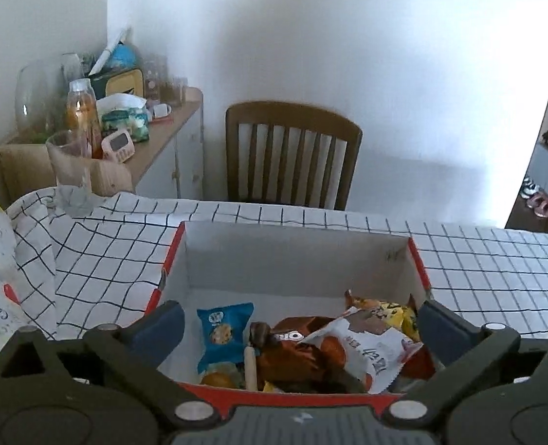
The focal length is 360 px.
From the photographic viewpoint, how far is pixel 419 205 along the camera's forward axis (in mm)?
1325

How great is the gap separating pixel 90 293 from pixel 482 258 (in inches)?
24.24

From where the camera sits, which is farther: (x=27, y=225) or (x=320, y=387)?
(x=27, y=225)

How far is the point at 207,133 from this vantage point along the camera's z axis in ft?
3.962

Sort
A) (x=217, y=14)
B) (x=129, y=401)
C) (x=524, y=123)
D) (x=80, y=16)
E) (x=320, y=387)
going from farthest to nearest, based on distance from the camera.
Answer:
(x=524, y=123) → (x=217, y=14) → (x=80, y=16) → (x=320, y=387) → (x=129, y=401)

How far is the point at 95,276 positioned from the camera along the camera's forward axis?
0.465m

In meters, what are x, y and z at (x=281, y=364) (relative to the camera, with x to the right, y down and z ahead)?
(0.005, 0.135, 0.328)

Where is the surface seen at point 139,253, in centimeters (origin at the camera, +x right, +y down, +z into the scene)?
(-20.0, 4.6, 51.5)

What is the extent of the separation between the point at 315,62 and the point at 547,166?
242.1 centimetres

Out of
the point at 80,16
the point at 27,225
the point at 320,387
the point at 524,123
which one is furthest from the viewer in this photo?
the point at 524,123

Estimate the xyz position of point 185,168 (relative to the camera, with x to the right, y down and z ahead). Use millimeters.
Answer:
(-252, -151, 1004)

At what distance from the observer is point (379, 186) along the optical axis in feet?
4.227

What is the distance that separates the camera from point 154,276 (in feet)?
1.558

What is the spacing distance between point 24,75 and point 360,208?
1.167 meters

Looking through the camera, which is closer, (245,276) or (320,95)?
(245,276)

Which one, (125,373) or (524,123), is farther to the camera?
(524,123)

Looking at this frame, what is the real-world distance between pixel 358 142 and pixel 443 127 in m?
0.363

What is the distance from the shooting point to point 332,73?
1077 millimetres

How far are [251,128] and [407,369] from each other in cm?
98.2

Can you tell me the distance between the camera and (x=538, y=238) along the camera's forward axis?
2.013ft

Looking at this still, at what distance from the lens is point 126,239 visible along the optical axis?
21.25 inches

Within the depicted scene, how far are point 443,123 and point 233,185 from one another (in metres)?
0.771

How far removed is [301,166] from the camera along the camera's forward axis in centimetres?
120.1
